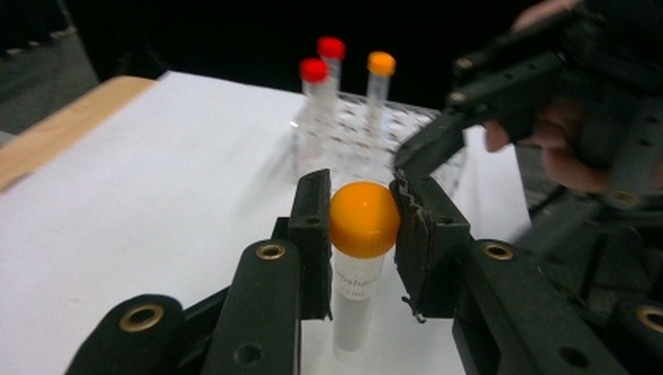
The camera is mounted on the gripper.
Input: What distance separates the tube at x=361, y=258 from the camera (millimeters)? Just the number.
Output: 87
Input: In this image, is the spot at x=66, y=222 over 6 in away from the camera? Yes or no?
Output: Yes.
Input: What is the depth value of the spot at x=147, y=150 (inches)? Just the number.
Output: 15.0
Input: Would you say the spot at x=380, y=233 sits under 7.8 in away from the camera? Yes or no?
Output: Yes.
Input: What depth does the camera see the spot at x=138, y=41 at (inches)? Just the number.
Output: 49.5
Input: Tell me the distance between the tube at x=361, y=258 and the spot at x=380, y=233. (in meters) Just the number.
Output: 0.009
